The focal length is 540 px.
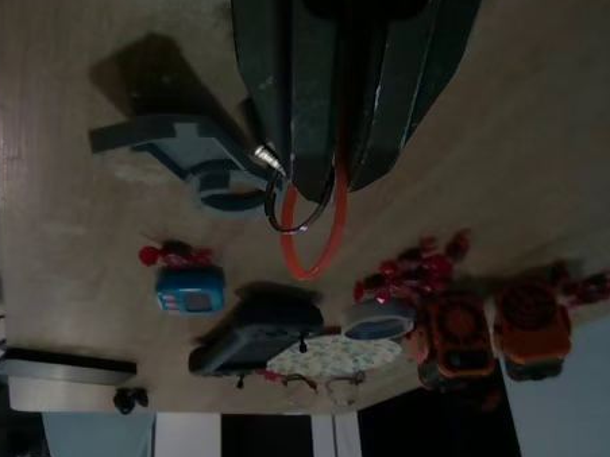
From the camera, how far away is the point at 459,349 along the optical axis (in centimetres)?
53.8

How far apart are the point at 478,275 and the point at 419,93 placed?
49.5 centimetres

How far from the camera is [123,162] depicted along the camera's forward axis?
0.336 metres

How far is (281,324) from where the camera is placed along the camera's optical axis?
20.66 inches

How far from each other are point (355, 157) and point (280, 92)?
0.82 inches

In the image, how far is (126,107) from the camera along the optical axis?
29.6cm

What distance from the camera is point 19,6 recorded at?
0.237m

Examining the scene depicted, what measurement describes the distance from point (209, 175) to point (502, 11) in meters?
0.183

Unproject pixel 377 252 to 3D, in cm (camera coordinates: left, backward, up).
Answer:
(-6.5, -48.6, -2.2)

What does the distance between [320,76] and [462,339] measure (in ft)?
1.685

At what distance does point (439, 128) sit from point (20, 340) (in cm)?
56.9

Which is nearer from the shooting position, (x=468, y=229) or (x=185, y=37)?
(x=185, y=37)

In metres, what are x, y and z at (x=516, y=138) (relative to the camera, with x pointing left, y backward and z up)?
(-0.136, -0.351, 0.058)

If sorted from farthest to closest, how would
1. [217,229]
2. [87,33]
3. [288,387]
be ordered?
[288,387] → [217,229] → [87,33]

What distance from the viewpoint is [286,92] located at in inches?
3.00

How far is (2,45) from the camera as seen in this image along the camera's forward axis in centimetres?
25.5

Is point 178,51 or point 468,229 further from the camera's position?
point 468,229

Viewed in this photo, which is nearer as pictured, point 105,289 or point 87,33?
point 87,33

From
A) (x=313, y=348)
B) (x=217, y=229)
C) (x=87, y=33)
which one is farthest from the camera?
(x=313, y=348)

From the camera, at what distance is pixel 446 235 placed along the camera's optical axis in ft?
1.515

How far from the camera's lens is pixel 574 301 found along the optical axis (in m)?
0.609

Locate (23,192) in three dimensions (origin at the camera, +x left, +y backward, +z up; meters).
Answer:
(0.192, -0.360, 0.025)

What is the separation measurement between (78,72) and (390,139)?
23.7 cm
